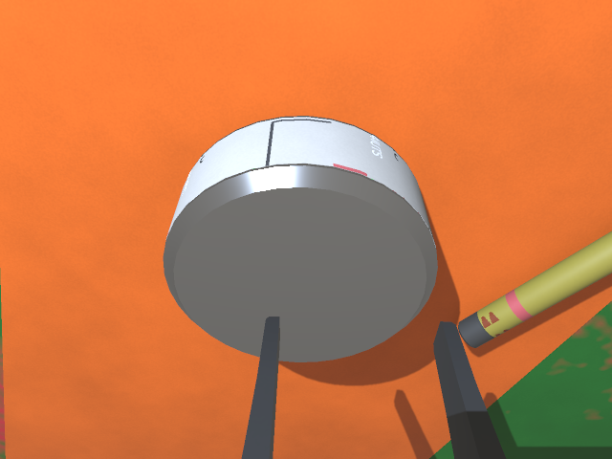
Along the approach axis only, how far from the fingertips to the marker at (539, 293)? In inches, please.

approximately 2.4 inches

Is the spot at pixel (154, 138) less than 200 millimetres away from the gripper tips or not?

yes

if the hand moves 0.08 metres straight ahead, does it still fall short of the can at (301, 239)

no

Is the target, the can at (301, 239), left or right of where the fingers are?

left

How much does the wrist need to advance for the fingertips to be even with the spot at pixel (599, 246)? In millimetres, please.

approximately 64 millimetres

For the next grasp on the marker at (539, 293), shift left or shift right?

right

